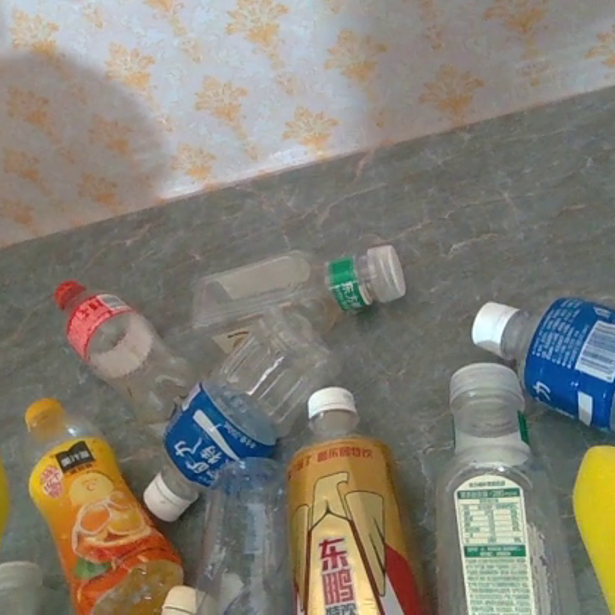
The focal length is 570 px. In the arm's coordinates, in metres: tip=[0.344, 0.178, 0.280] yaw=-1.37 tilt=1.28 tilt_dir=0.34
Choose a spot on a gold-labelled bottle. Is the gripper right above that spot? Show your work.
Gold-labelled bottle: at (352, 560)
Going straight down, the gripper lands: below the picture
Offset right in the picture: about -0.060 m
Offset up in the picture: about 0.051 m
Picture right, in the arm's axes = (cos(yaw), sin(yaw)) = (cos(-1.37), sin(-1.37)) = (0.199, -0.980)
Picture up, in the arm's axes = (-sin(yaw), cos(yaw)) = (0.980, 0.199)
Move = offset right * picture right + offset up * picture up = -0.060 * (0.199, -0.980) + 0.051 * (0.980, 0.199) = (0.038, 0.069) m
New position = tip + move = (0.344, 0.178) + (0.038, 0.069) = (0.382, 0.247) m
Length of the move = sqrt(0.038^2 + 0.069^2) = 0.079 m
Lined up (within 0.02 m)? 0.079 >= 0.02, so no
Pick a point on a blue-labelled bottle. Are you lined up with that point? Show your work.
Blue-labelled bottle: at (596, 362)
Going straight down, the gripper lands: below the picture
Offset right in the picture: about 0.077 m
Offset up in the picture: about 0.125 m
Picture right, in the arm's axes = (cos(yaw), sin(yaw)) = (cos(-1.37), sin(-1.37)) = (0.199, -0.980)
Picture up, in the arm's axes = (-sin(yaw), cos(yaw)) = (0.980, 0.199)
Move = offset right * picture right + offset up * picture up = 0.077 * (0.199, -0.980) + 0.125 * (0.980, 0.199) = (0.138, -0.051) m
New position = tip + move = (0.344, 0.178) + (0.138, -0.051) = (0.482, 0.127) m
Length of the move = sqrt(0.138^2 + (-0.051)^2) = 0.147 m
Lined up (within 0.02 m)? 0.147 >= 0.02, so no
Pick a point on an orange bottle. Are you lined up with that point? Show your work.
Orange bottle: at (122, 567)
Going straight down, the gripper lands: below the picture
Offset right in the picture: about -0.202 m
Offset up in the picture: about 0.069 m
Picture right, in the arm's axes = (cos(yaw), sin(yaw)) = (cos(-1.37), sin(-1.37)) = (0.199, -0.980)
Picture up, in the arm's axes = (-sin(yaw), cos(yaw)) = (0.980, 0.199)
Move = offset right * picture right + offset up * picture up = -0.202 * (0.199, -0.980) + 0.069 * (0.980, 0.199) = (0.027, 0.212) m
New position = tip + move = (0.344, 0.178) + (0.027, 0.212) = (0.371, 0.390) m
Length of the move = sqrt(0.027^2 + 0.212^2) = 0.214 m
Lined up (within 0.02 m)? 0.214 >= 0.02, so no
